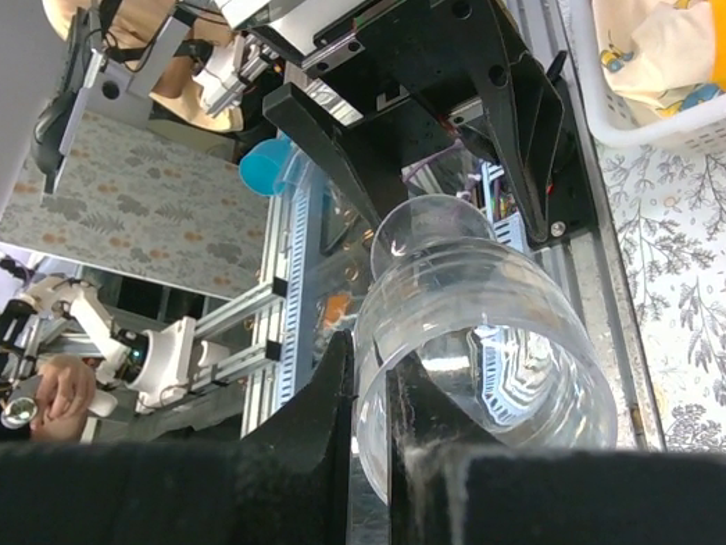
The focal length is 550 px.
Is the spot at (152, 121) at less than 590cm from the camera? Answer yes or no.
Yes.
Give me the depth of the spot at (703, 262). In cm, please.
41.7cm.
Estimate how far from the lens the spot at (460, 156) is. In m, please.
Roughly 0.670m from the viewpoint.
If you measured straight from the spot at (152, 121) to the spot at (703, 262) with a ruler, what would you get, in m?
Close to 2.424m.
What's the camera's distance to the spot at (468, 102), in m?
Somewhere near 0.292m.
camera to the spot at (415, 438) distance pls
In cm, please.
The camera is 7.6cm from the spot at (415, 438).
